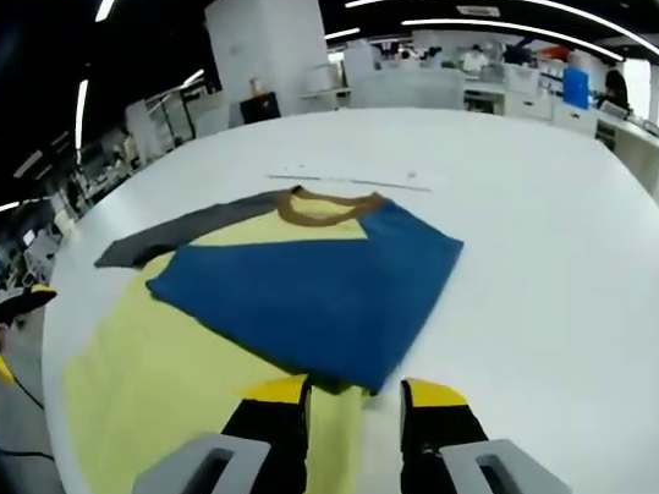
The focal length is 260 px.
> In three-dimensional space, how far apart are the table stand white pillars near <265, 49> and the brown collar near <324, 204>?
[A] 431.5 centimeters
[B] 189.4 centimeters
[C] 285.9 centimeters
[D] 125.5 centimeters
[C] 285.9 centimeters
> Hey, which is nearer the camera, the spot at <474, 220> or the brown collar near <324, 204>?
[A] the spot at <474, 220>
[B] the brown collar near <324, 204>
[A] the spot at <474, 220>
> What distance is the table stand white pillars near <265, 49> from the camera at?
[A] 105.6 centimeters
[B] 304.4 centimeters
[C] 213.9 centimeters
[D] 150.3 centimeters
[C] 213.9 centimeters
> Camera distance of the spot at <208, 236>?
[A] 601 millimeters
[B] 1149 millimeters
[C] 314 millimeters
[C] 314 millimeters
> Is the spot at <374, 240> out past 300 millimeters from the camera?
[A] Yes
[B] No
[B] No
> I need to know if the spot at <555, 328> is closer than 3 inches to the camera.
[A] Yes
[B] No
[B] No
